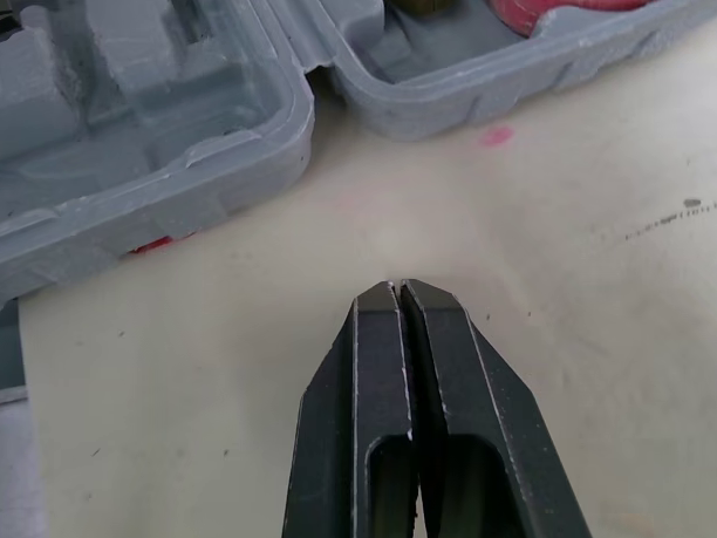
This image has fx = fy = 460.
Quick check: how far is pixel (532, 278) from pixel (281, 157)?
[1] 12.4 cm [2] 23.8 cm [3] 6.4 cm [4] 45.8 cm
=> [3] 6.4 cm
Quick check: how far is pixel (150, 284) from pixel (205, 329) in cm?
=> 1.8 cm.
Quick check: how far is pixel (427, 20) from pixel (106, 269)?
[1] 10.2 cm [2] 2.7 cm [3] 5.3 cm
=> [1] 10.2 cm
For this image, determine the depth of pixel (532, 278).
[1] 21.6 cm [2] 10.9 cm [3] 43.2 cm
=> [2] 10.9 cm
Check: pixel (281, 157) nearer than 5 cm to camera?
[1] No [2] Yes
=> [1] No
